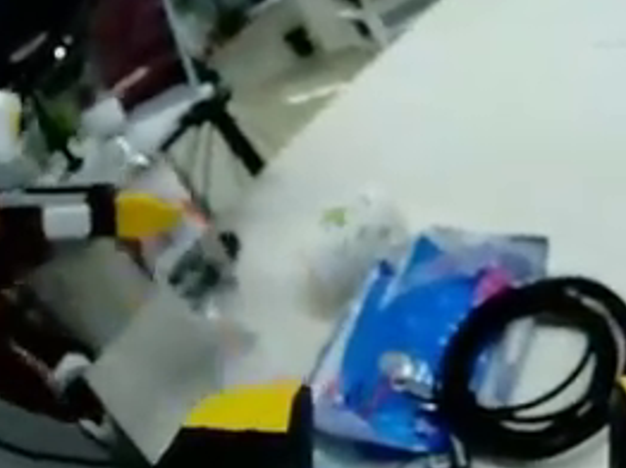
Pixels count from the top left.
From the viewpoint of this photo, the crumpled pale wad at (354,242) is 0.376m away.
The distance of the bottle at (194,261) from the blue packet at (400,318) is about 0.149m.
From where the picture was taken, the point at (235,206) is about 0.693m away.
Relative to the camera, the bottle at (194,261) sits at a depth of 0.356m.
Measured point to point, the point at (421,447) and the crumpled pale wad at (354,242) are 0.173m apart.
